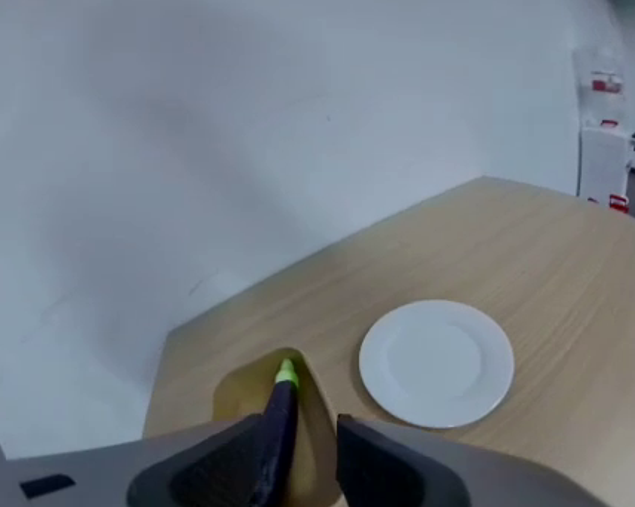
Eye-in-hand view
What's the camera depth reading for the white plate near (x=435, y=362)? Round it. The white plate near (x=435, y=362) sits about 18 cm away.
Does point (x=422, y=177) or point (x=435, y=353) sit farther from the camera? Point (x=422, y=177) is deeper.
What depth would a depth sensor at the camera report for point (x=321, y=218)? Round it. Roughly 50 cm from the viewpoint.
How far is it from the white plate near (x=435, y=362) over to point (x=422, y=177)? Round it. They're about 50 cm apart.
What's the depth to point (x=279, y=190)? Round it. That's 45 cm.
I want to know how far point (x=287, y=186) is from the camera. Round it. The camera is 45 cm from point (x=287, y=186).
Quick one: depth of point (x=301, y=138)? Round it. 44 cm, roughly.
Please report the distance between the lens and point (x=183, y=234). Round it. It's roughly 41 cm from the lens.
